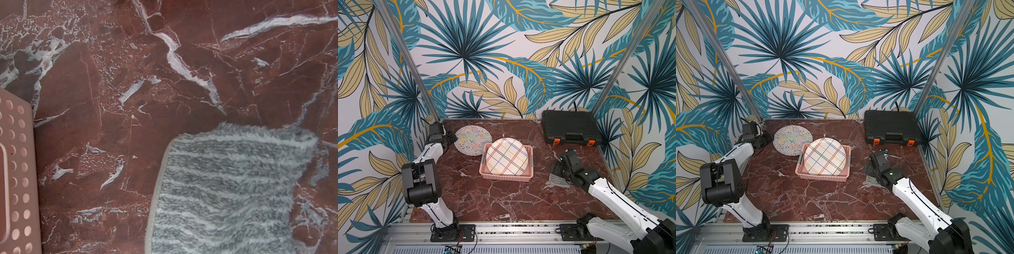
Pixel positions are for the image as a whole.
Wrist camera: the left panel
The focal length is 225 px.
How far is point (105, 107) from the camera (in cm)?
24.9
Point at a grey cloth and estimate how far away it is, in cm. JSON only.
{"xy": [226, 210], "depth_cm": 16.4}
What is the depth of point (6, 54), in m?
0.29
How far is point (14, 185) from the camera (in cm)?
20.8
